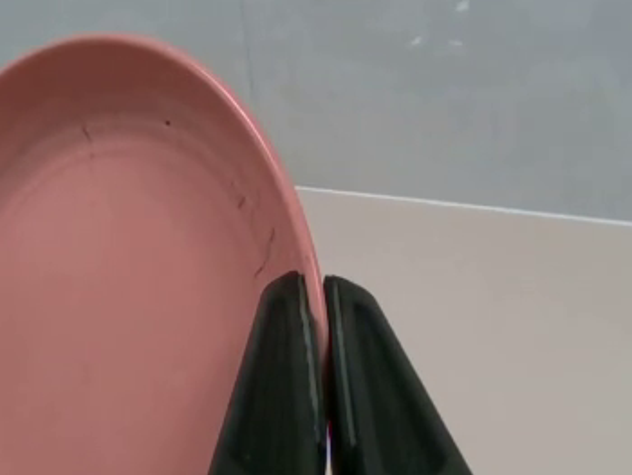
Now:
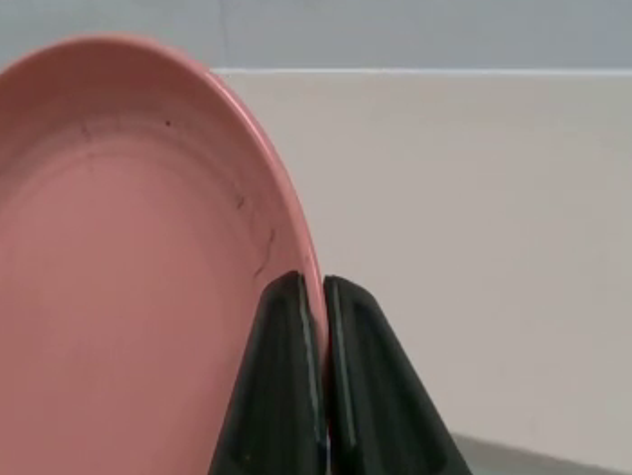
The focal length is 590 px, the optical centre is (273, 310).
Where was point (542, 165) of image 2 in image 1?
[546, 331]
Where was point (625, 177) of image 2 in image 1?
[620, 356]
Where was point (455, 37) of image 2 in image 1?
[470, 166]
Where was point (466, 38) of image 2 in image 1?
[480, 169]
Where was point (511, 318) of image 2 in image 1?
out of view
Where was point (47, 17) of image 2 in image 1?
hidden
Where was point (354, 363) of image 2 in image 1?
on the gripper
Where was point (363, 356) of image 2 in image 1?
on the gripper
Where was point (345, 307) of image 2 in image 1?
on the gripper
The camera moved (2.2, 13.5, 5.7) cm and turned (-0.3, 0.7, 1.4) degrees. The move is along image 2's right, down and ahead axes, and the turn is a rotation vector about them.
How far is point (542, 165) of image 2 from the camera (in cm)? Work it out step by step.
In image 1: (546, 331)
Lens distortion: small
Corrected for the turn = (546, 331) rotated by (0.3, -0.7, -1.4) degrees = (538, 321)
Parallax in y = 321 - 165 = 156 px
Pixels from centre = 321 - 310 = 11 px
Depth = (focal length · move down - pixels from centre · move ahead) / parallax = (590 · 13.5 - 11 · 5.7) / 156 = (7965 - 62.7) / 156 = 7902.3 / 156 = 50.7 cm
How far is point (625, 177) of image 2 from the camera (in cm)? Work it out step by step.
In image 1: (620, 356)
Lens distortion: small
Corrected for the turn = (620, 356) rotated by (0.3, -0.7, -1.4) degrees = (611, 344)
Parallax in y = 344 - 177 = 167 px
Pixels from centre = 344 - 310 = 34 px
Depth = (focal length · move down - pixels from centre · move ahead) / parallax = (590 · 13.5 - 34 · 5.7) / 167 = (7965 - 193.8) / 167 = 7771.2 / 167 = 46.5 cm
